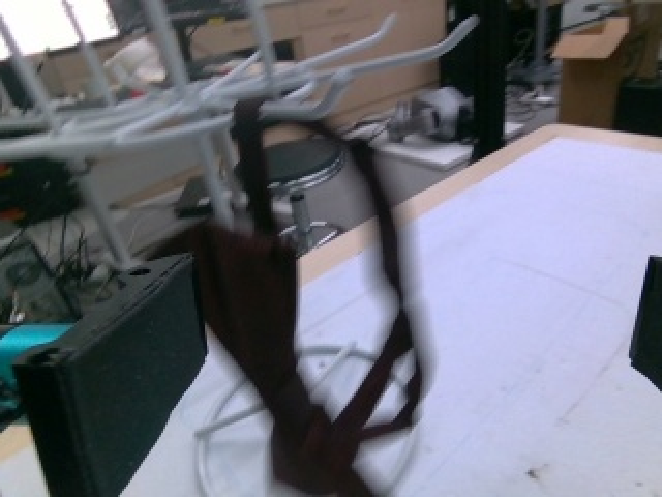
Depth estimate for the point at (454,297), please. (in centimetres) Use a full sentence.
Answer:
Looking through the camera, the point at (454,297) is about 36.8 centimetres away.
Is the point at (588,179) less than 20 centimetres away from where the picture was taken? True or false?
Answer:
False.
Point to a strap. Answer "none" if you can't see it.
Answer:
(276,342)
